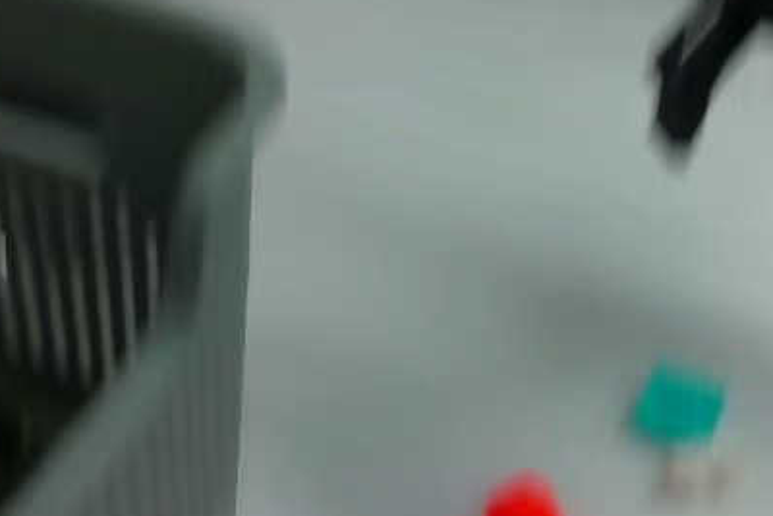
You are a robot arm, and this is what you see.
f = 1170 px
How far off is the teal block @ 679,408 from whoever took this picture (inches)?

18.3 in

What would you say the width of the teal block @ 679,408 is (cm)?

3.1 cm

